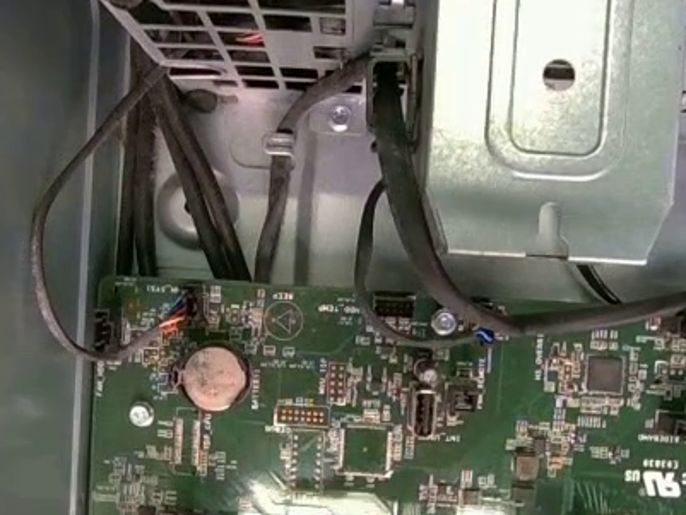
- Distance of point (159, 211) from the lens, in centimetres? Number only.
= 23.2
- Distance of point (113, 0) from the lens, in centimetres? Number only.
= 15.0
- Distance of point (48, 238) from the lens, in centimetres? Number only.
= 18.6
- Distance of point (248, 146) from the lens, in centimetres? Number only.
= 23.4
